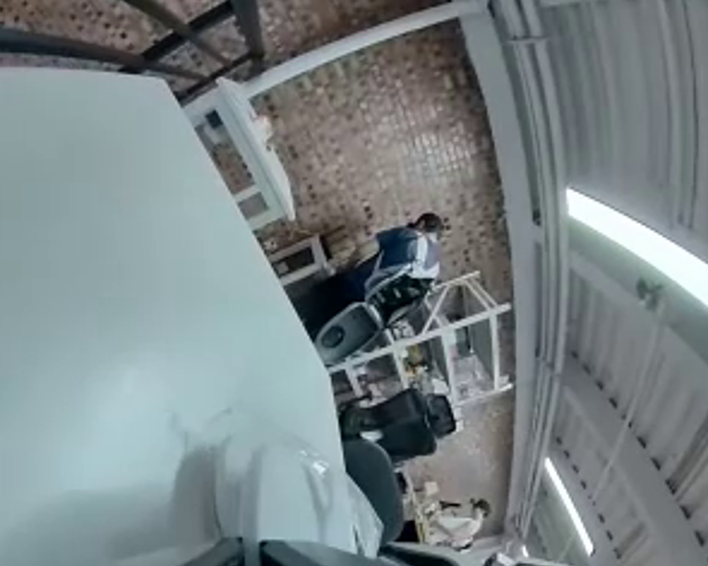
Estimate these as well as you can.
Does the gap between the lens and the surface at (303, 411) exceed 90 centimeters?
no
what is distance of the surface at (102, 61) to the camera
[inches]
30.8 inches
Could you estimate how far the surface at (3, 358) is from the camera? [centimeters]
8.9 centimeters
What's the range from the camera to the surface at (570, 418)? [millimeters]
4014 millimeters
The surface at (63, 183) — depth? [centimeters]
16.3 centimeters
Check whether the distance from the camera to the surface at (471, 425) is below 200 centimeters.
no
